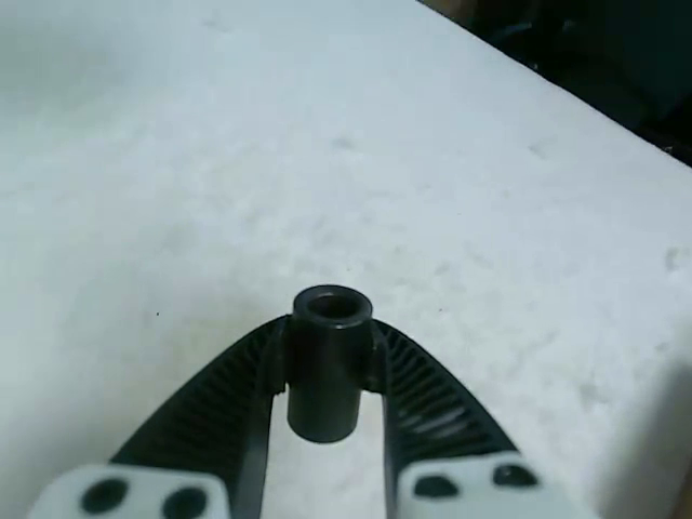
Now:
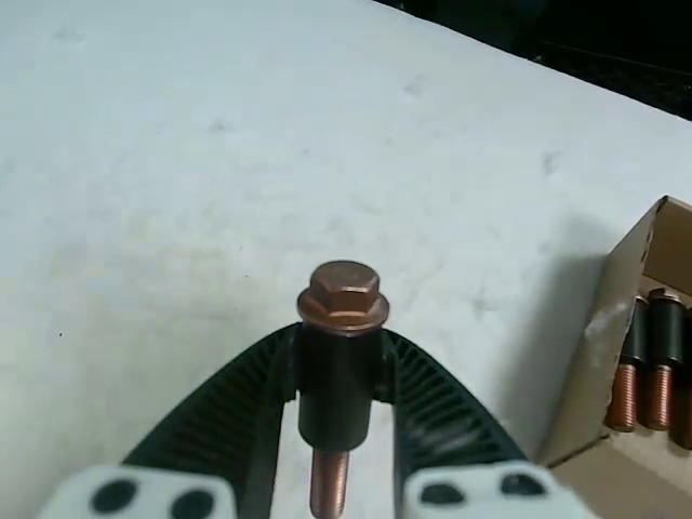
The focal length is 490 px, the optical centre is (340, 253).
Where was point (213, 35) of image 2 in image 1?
[348, 58]
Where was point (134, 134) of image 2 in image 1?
[260, 134]
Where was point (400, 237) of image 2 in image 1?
[510, 297]
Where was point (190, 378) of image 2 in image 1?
hidden
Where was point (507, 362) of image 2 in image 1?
[613, 463]
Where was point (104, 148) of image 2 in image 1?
[230, 140]
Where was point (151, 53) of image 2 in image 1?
[288, 62]
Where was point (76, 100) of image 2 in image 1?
[211, 89]
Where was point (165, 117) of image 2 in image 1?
[292, 124]
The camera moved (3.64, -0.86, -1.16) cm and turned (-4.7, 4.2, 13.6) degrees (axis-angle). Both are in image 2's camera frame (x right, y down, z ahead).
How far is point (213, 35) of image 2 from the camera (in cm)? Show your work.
In image 1: (348, 58)
Lens distortion: small
Without the rotation = (348, 58) rotated by (4.7, -4.2, -13.6) degrees = (259, 17)
Disparity in x = 259 - 213 = 46 px
Pixels from centre = 259 - 340 = -81 px
Depth = (focal length * move right - pixels from centre * move ahead) / disparity = (490 * 3.64 - (-81) * (-1.16)) / 46 = (1783.6 - 93.96) / 46 = 1689.64 / 46 = 36.7 cm
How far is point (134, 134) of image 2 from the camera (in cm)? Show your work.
In image 1: (260, 134)
Lens distortion: small
Without the rotation = (260, 134) rotated by (4.7, -4.2, -13.6) degrees = (189, 116)
Disparity in x = 189 - 134 = 55 px
Pixels from centre = 189 - 340 = -151 px
Depth = (focal length * move right - pixels from centre * move ahead) / disparity = (490 * 3.64 - (-151) * (-1.16)) / 55 = (1783.6 - 175.16) / 55 = 1608.44 / 55 = 29.2 cm
